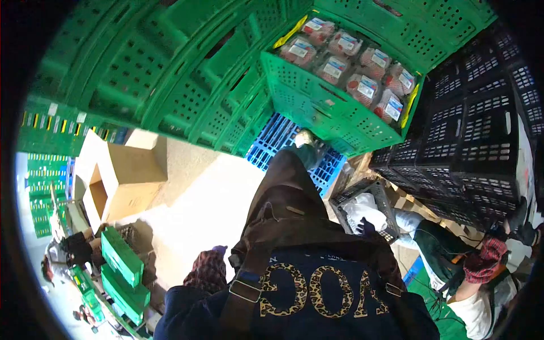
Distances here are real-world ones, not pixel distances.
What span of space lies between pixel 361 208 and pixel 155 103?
4.399 ft

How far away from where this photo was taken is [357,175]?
1.306 m

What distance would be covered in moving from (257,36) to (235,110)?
1.085ft

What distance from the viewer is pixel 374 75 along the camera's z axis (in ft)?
1.785

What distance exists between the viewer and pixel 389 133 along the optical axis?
53.5 centimetres

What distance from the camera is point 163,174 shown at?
138.0cm

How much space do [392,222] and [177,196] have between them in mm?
1810

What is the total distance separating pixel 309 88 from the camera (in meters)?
0.622

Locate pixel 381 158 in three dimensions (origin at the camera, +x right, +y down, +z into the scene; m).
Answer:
(0.669, -0.100, 1.054)

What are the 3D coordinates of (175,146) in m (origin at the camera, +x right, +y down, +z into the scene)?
(-0.993, -0.249, 1.373)

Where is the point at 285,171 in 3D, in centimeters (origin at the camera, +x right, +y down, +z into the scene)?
(0.8, -0.6, 59.4)

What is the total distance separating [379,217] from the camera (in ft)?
3.870

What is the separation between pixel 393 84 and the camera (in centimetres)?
53.6

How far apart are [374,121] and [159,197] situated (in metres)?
1.787

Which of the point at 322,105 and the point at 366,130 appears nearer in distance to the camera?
the point at 366,130

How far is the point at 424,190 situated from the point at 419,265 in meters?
1.178

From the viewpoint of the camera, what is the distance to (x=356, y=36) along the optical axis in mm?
543

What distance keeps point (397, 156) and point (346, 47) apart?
0.656m

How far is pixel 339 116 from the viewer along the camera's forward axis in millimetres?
684
